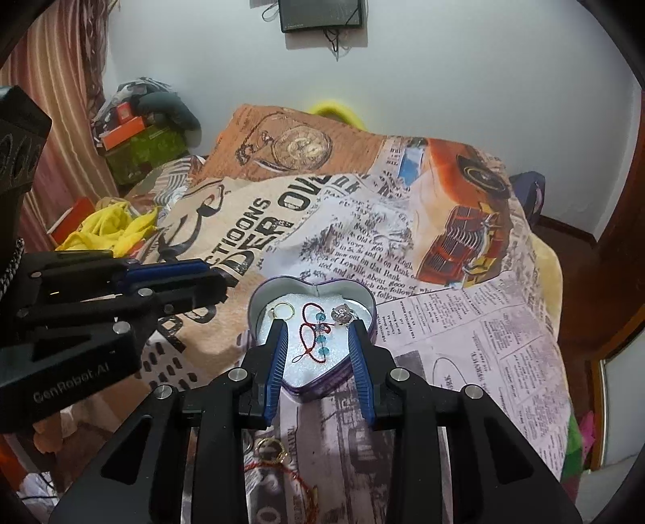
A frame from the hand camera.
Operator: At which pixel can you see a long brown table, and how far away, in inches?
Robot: not in view
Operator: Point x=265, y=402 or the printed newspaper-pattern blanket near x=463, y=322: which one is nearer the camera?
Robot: point x=265, y=402
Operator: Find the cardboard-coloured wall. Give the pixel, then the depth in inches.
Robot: not visible
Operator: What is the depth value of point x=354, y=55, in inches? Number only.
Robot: 34.3
